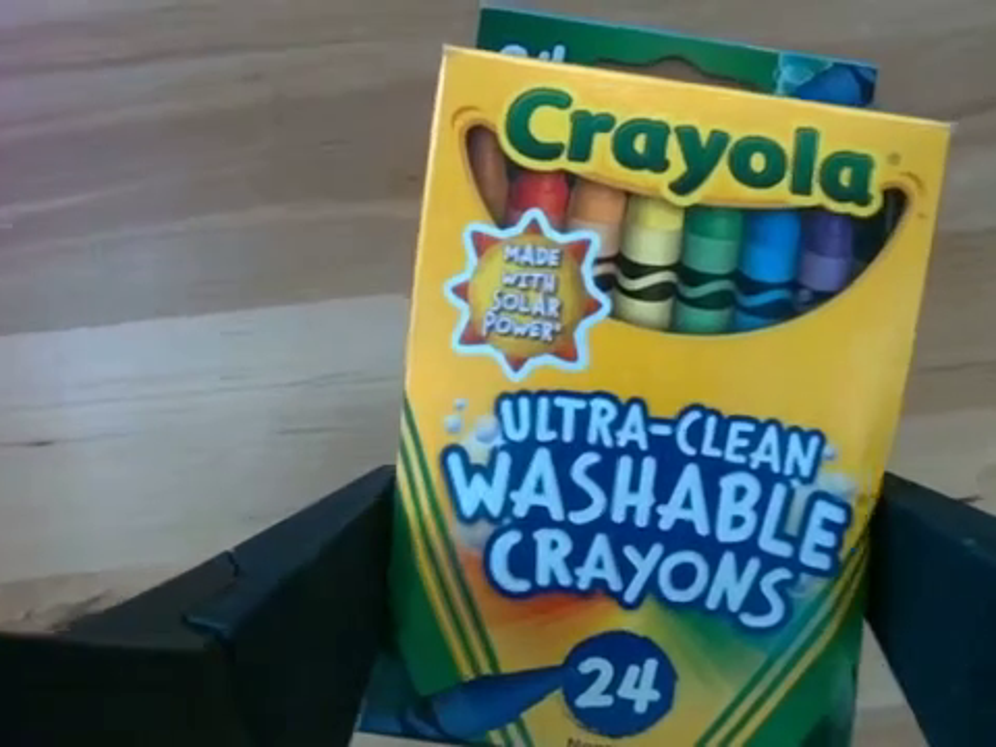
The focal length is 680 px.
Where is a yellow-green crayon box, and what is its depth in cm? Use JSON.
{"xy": [642, 463], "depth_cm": 8.4}
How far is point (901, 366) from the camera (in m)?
0.09
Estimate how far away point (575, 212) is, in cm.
8.3
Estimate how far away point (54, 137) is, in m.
0.12
